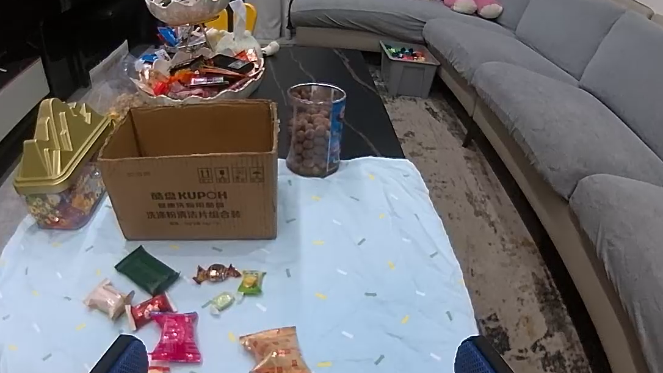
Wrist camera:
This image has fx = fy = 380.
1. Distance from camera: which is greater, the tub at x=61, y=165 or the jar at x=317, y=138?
The jar.
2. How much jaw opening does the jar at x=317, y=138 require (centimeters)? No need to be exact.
Approx. 9 centimeters.
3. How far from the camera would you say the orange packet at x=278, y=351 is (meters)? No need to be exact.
Approx. 0.38 meters.
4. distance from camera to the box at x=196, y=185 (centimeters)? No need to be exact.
Approx. 46 centimeters.
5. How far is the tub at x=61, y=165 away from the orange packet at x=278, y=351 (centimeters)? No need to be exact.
Approx. 43 centimeters.
